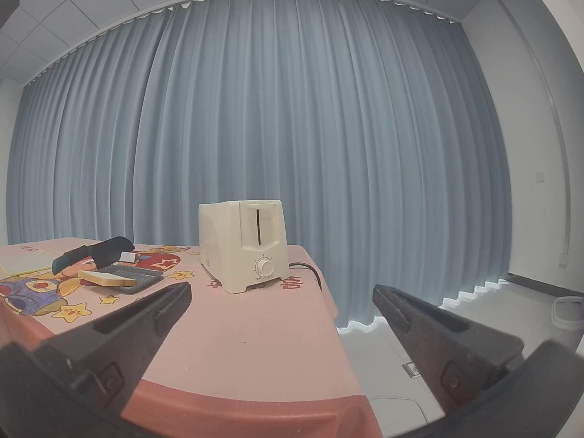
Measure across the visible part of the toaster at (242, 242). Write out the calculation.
Physical span ≈ 15.4 cm
Endpoints: (238, 200), (247, 287)
Apparent span = √((247 - 238)² + (287 - 200)²) = 87 px
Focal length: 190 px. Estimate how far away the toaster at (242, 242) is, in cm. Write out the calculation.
Depth = focal length × physical span / apparent span = 190 × 15.4 / 87 = 33.6 cm
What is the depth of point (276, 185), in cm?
116.5
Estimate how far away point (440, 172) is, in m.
1.18
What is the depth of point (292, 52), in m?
1.25
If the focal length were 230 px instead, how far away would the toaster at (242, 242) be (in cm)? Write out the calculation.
Depth = focal length × physical span / apparent span = 230 × 15.4 / 87 = 40.7 cm
